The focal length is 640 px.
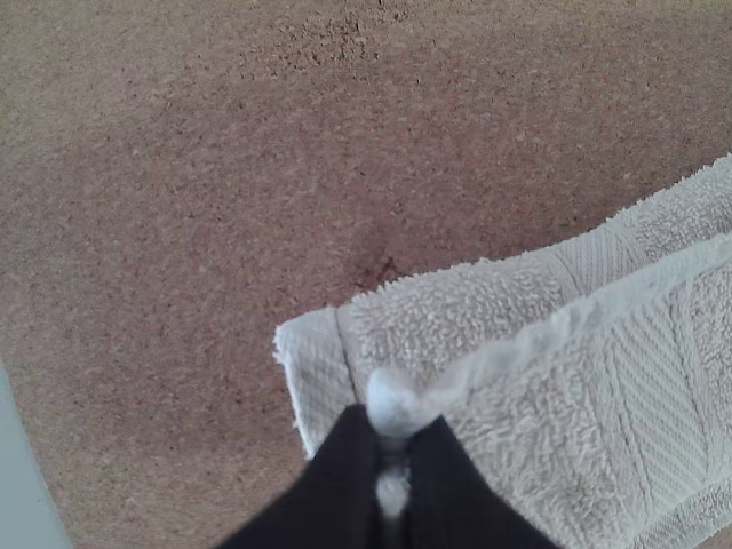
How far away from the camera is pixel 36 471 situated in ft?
0.519

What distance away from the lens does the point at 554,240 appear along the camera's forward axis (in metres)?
0.166

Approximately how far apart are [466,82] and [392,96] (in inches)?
0.82

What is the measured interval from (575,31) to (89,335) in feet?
0.547

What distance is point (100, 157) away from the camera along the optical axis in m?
0.159

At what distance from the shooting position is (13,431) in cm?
15.8

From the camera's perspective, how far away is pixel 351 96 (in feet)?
0.536

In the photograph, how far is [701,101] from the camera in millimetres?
171

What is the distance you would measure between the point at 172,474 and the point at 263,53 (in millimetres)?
120

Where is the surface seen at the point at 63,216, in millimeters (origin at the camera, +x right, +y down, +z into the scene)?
(-96, -20, 159)

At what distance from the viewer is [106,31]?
160 millimetres

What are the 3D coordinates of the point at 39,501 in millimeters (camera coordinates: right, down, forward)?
(-113, 69, 158)

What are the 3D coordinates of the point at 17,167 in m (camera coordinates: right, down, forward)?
(-0.116, -0.036, 0.158)

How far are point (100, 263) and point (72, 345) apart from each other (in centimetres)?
2.5

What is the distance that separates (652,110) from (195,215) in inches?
5.34

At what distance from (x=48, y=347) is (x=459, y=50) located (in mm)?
146

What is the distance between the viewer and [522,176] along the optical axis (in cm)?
16.6

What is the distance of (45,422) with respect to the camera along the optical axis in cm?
15.7
